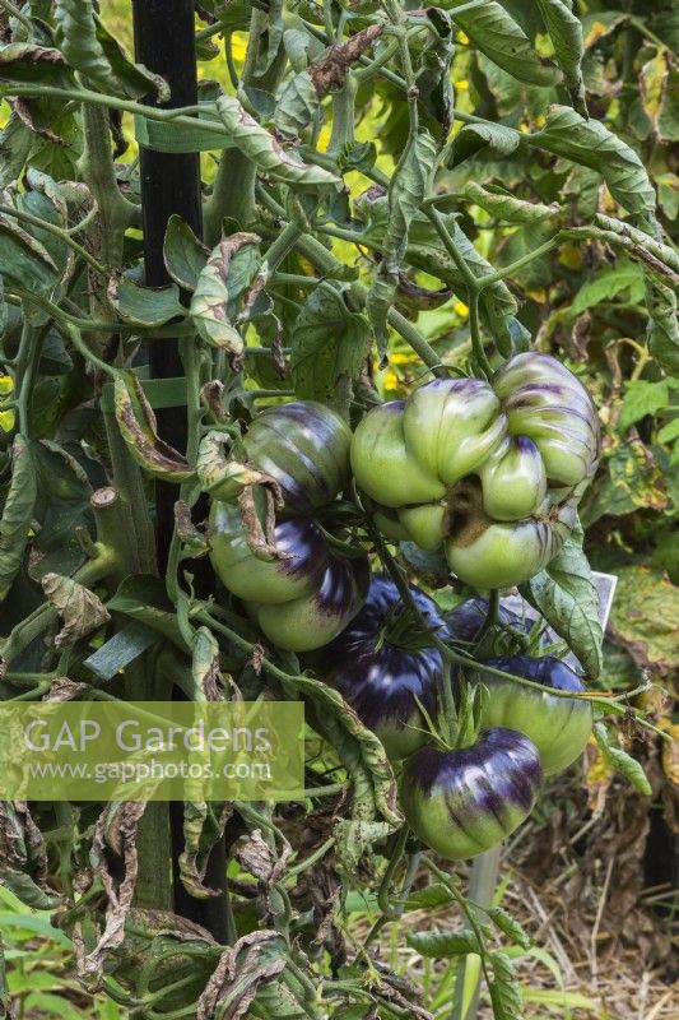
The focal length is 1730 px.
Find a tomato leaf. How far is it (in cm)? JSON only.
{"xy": [399, 231], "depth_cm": 81.1}
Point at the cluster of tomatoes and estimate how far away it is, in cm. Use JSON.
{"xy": [486, 537], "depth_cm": 84.3}
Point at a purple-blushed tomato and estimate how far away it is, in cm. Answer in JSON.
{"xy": [484, 467], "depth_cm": 83.9}
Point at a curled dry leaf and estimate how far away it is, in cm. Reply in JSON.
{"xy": [112, 881], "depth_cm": 87.0}
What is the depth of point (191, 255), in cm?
85.8
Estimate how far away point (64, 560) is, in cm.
94.5
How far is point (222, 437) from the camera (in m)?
0.81
